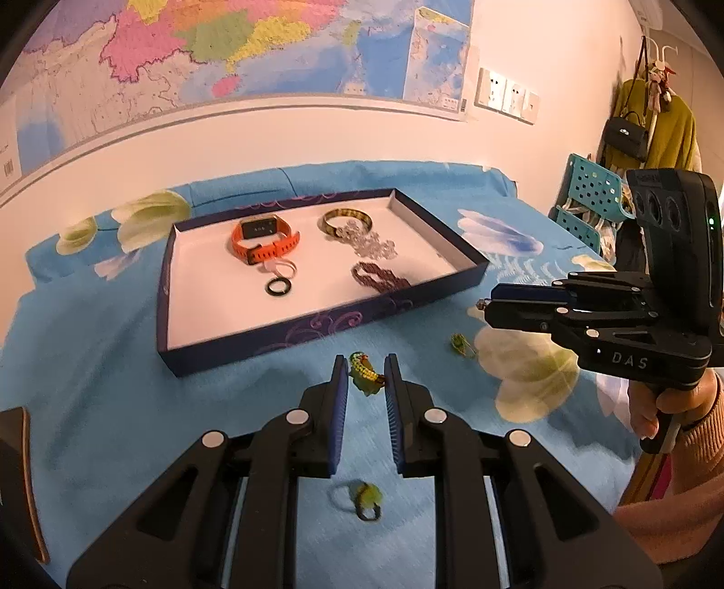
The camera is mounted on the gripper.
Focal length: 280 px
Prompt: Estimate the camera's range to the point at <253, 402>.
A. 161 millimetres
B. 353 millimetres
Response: A.

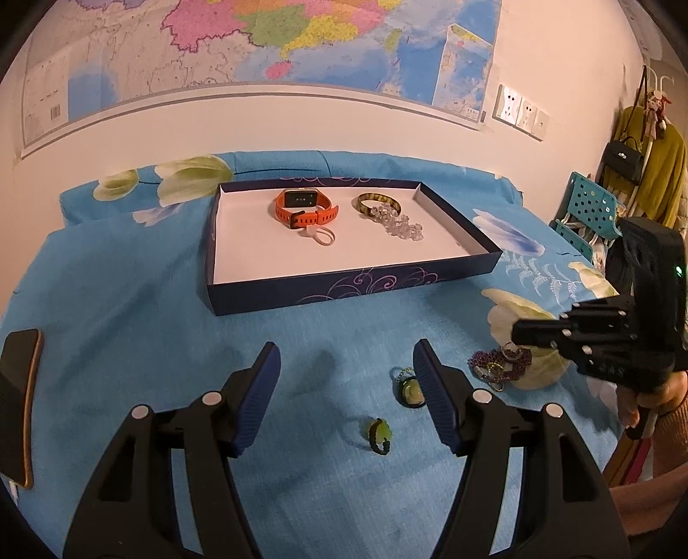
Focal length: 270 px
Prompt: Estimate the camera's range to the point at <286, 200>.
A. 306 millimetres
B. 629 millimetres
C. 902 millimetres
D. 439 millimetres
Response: A.

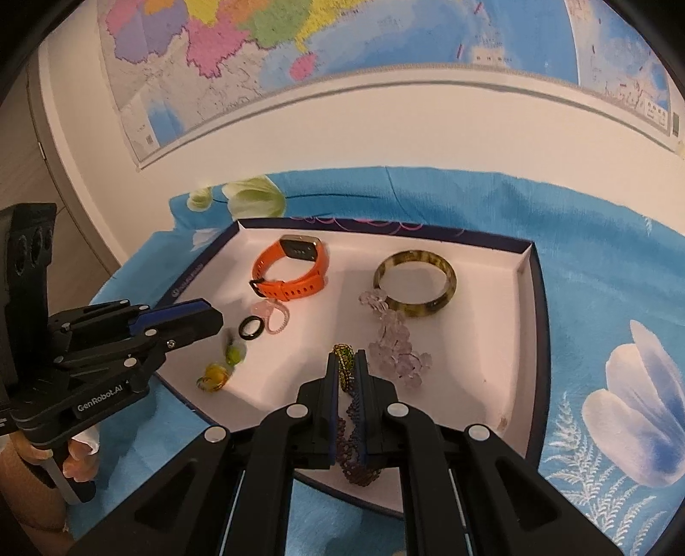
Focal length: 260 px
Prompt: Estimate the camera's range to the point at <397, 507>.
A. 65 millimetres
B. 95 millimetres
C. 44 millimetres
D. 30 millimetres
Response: B.

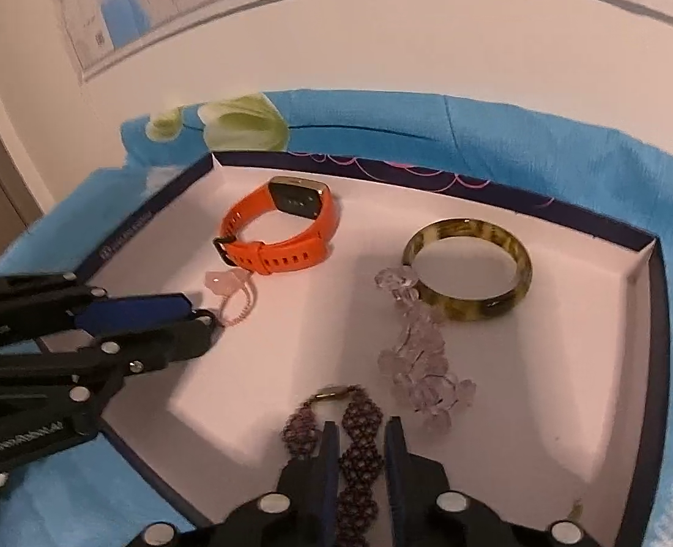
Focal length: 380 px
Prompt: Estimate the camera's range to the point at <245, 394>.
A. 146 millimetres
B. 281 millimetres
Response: A.

